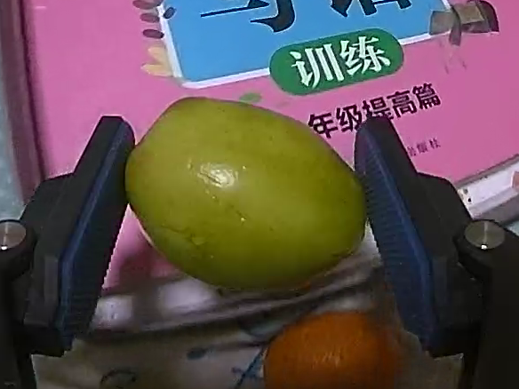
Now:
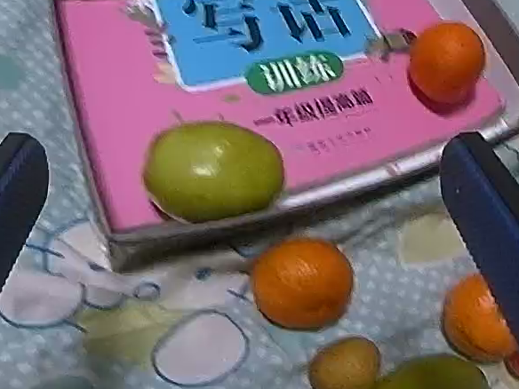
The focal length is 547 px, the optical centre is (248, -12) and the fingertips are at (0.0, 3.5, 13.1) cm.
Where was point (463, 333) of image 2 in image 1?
out of view
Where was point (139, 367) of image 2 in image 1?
out of view
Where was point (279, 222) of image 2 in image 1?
[301, 298]
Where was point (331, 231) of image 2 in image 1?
[374, 299]
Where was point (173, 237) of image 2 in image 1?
[155, 321]
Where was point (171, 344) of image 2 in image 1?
out of view
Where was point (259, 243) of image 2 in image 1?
[275, 321]
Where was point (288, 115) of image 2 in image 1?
[326, 124]
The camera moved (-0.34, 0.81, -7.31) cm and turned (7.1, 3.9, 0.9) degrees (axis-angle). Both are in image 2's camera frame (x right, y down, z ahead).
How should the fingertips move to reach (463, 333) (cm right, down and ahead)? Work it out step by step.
In image 1: out of view, so can't triangulate
Depth by eye ≈ 17.3 cm
Right of the camera ≈ 8.5 cm
Down from the camera ≈ 13.7 cm
Offset = (right, down, depth) - fingertips = (8.5, 13.7, 17.3) - (0.0, 3.5, 13.1) = (8.5, 10.2, 4.2) cm
Between the fingers? no
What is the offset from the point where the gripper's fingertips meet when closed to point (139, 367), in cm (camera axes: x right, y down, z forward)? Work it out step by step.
In image 1: out of view, so can't triangulate
Depth by eye ≈ 14.4 cm
Right of the camera ≈ -3.5 cm
Down from the camera ≈ 12.3 cm
Offset = (right, down, depth) - fingertips = (-3.5, 12.3, 14.4) - (0.0, 3.5, 13.1) = (-3.5, 8.8, 1.3) cm
Between the fingers? no
